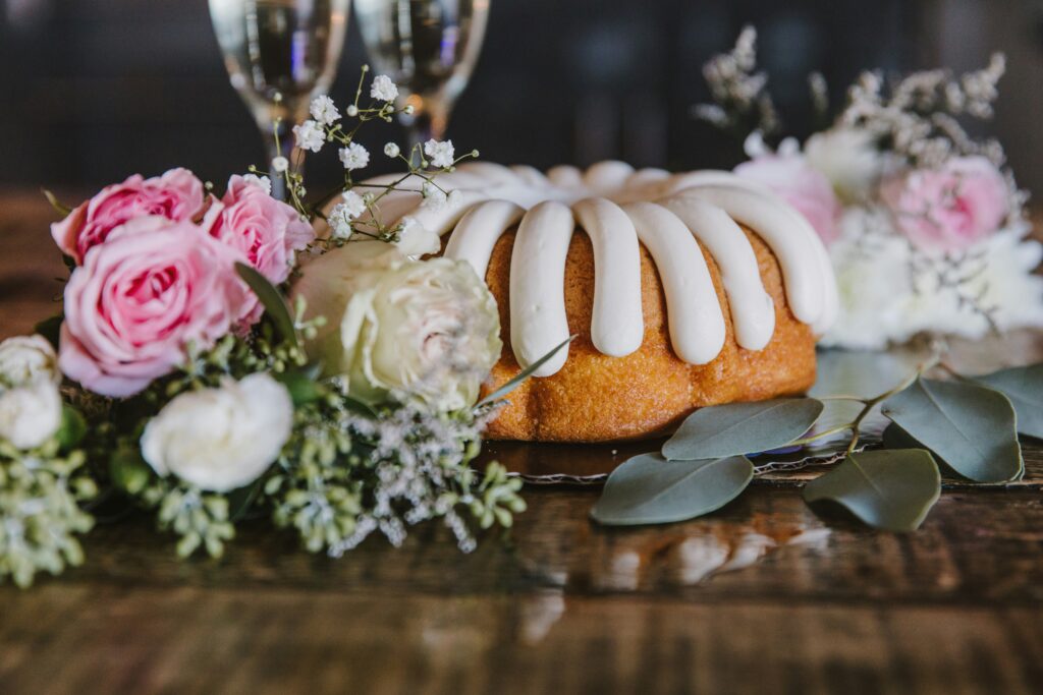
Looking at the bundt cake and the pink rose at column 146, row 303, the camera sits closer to the pink rose.
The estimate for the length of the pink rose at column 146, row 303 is 2.8 in.
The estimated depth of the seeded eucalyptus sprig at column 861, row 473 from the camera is 25.5 in.
